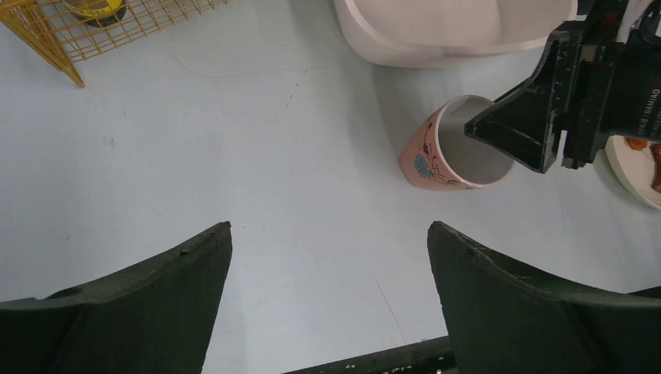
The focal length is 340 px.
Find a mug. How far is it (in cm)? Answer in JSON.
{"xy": [446, 167], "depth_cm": 27.8}
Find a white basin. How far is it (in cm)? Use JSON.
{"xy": [404, 33], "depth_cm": 40.2}
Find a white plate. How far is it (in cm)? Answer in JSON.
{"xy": [632, 163], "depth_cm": 45.2}
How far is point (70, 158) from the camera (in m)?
0.305
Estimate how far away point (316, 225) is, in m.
0.347
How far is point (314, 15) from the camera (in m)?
0.380
